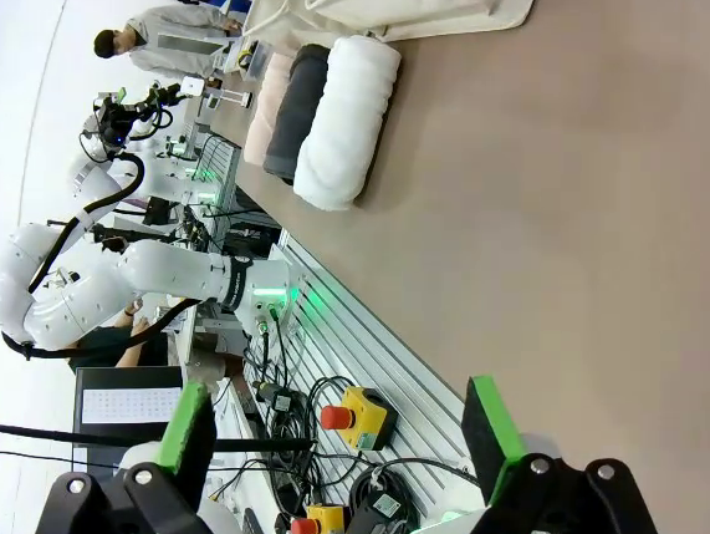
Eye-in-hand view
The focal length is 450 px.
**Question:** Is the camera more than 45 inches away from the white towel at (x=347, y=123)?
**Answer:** No.

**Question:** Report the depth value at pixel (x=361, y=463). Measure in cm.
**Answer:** It's roughly 72.2 centimetres from the lens.

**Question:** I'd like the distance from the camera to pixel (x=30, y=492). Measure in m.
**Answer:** It's about 2.100 metres away.

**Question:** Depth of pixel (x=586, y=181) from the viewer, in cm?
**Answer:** Around 28.9 centimetres.

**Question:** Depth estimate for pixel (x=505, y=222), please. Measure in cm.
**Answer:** It's 35.3 centimetres away.

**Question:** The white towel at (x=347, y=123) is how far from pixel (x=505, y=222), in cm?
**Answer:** About 23.5 centimetres, straight-line.

